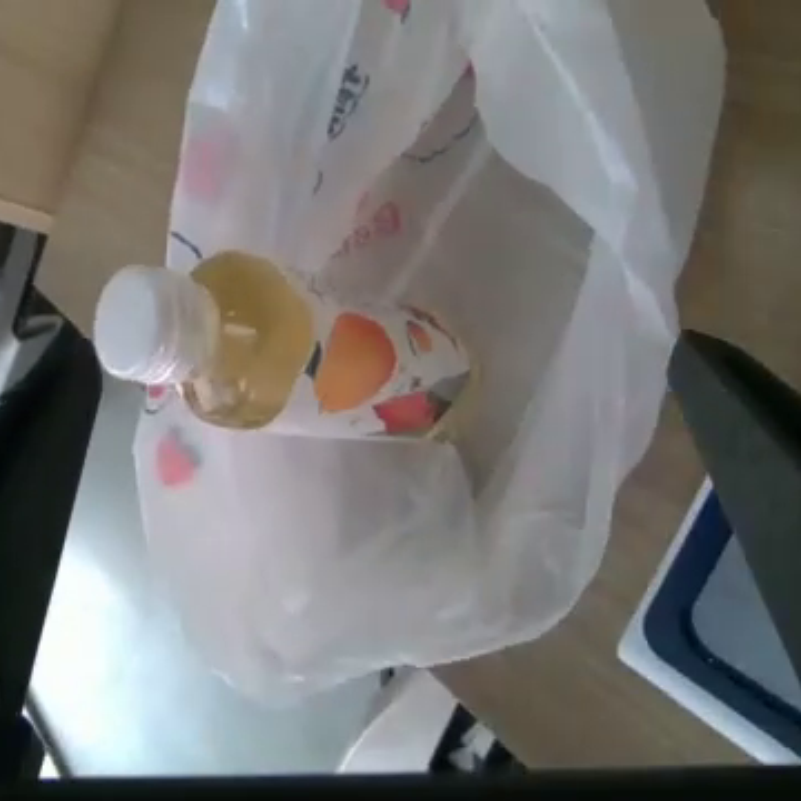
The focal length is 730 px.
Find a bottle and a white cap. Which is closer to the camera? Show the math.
Bottle: at (290, 363), depth: about 27.3 cm
White cap: at (156, 312), depth: about 23.9 cm
Comparison: 23.9 < 27.3
Closer to the camera: white cap
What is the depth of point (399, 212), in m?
0.373
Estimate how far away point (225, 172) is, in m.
0.289
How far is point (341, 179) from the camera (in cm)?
33.9
